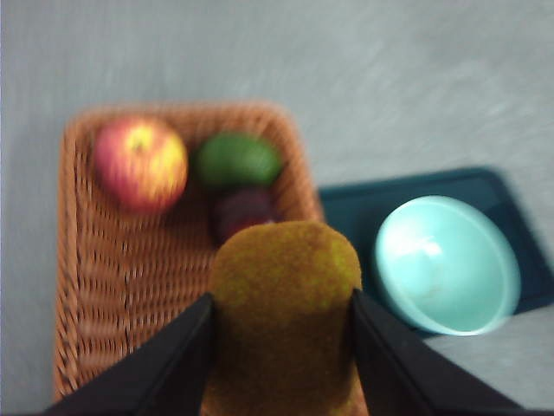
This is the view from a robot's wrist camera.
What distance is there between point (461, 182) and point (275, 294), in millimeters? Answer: 407
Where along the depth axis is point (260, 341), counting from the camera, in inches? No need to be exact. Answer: 4
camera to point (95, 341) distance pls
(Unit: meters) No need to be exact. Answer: 0.28
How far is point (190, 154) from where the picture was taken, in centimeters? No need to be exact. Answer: 36
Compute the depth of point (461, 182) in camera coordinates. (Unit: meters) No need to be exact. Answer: 0.46
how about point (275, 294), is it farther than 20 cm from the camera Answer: no
